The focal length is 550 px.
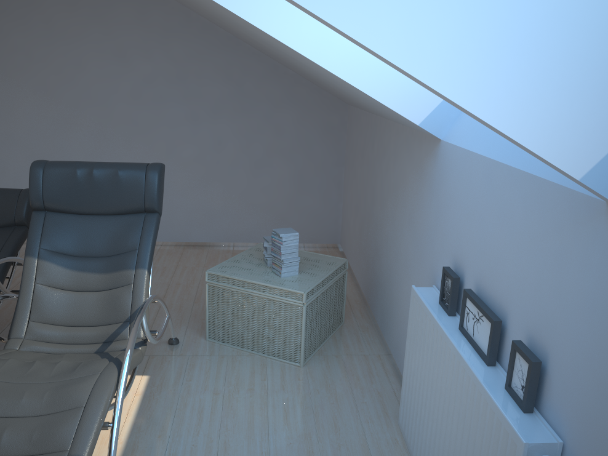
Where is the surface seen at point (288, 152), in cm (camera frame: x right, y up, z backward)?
(-15, 76, -554)

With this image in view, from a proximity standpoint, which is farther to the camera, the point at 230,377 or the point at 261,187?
the point at 261,187

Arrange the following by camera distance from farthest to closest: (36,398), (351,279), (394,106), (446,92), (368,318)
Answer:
(351,279), (368,318), (394,106), (36,398), (446,92)

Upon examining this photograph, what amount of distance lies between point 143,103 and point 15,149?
1334mm

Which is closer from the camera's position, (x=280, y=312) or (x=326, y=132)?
(x=280, y=312)

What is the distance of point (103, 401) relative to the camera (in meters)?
2.14

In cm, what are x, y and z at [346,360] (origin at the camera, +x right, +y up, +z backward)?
(27, -86, -356)

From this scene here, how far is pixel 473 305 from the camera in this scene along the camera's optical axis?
7.06 ft

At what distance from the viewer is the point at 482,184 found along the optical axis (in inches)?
86.4

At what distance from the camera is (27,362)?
2.49 metres

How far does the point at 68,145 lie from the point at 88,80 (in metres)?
0.67

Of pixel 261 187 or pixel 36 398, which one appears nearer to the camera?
pixel 36 398

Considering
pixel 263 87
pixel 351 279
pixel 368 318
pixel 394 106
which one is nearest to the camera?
pixel 394 106

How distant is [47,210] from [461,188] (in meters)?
2.28

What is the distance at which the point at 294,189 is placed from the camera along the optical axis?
565 centimetres

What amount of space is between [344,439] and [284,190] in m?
3.23

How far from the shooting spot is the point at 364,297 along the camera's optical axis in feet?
14.9

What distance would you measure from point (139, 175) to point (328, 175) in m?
2.80

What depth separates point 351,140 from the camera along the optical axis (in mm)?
5269

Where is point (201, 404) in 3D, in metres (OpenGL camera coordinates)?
(-0.57, -0.98, -3.04)

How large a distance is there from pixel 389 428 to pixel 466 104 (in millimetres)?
2125

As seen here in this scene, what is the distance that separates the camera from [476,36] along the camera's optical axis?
47.8 inches

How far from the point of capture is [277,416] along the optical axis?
2.95 metres
